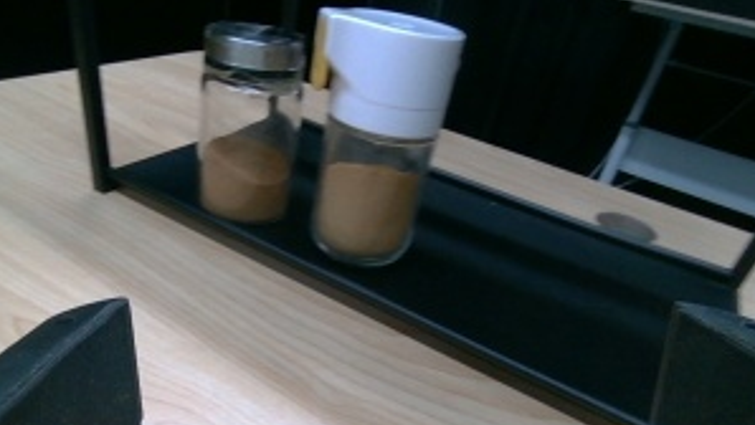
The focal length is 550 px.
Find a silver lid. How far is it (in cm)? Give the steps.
Pixel: (254, 46)
Edges: (206, 46), (302, 46)
Size in the image = 302 - 206 = 96 px
True size ≈ 5.1 cm
Distance from the camera = focal length · true size / size in the image = 550 · 5.1 / 96 = 29.2 cm
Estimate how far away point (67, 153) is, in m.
0.406
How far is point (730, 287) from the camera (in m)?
0.370
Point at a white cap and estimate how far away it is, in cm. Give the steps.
Pixel: (388, 49)
Edges: (316, 59), (450, 85)
Size in the image = √((450 - 316)² + (85 - 59)²) = 136 px
True size ≈ 6.6 cm
Distance from the camera = focal length · true size / size in the image = 550 · 6.6 / 136 = 26.7 cm
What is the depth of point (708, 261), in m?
0.380
